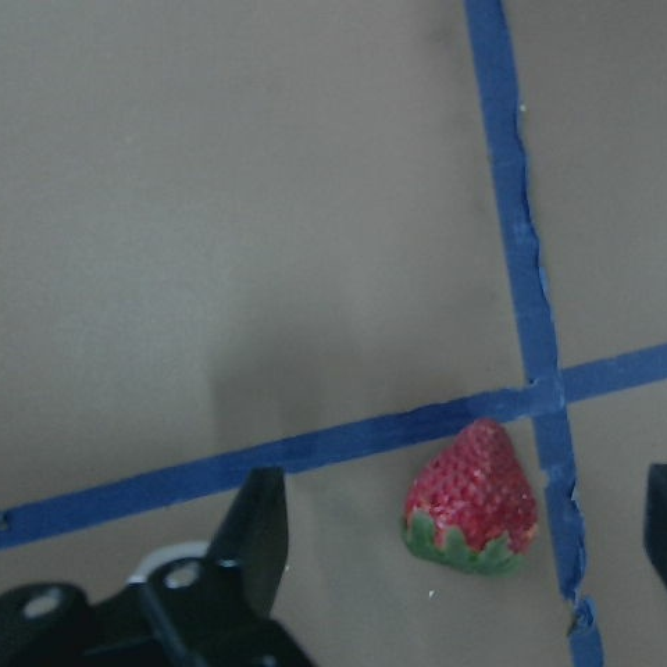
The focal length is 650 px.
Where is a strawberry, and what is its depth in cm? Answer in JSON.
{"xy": [470, 507], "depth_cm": 14.5}
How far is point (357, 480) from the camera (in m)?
0.17
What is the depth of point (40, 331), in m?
0.15
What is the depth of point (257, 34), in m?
0.14
